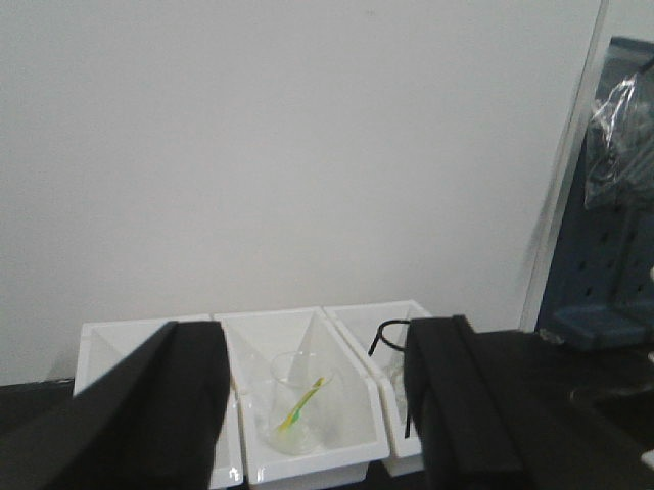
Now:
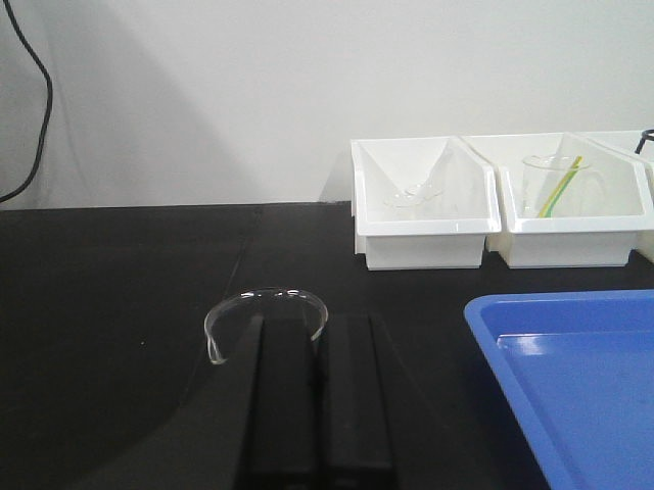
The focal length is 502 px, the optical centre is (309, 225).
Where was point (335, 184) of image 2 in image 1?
[67, 362]
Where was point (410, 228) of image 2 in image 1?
out of view
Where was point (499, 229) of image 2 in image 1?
[240, 481]
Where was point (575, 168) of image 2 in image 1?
[318, 385]
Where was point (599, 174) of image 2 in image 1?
[340, 380]
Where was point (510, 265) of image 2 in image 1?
out of view
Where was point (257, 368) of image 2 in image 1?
on the gripper
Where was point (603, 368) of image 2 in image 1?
out of view
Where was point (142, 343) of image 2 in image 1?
out of view
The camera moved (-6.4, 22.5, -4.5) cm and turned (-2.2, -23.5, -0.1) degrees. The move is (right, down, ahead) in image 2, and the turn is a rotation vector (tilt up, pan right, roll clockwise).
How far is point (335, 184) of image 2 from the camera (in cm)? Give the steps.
Same point in image 1: (67, 362)
Lens distortion: small
Without the rotation = (67, 362) rotated by (2.2, 23.5, 0.1) degrees = (290, 329)
Parallax in y = 329 - 184 = 145 px
Pixels from centre = 329 - 225 = 104 px
Depth = (focal length * move down - pixels from centre * move ahead) / parallax = (502 * 22.5 - 104 * (-4.5)) / 145 = (11295 - (-468)) / 145 = 11763 / 145 = 81.1 cm
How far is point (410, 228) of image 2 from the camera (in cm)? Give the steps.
Same point in image 1: out of view, so can't triangulate
Estimated depth ≈ 53.7 cm
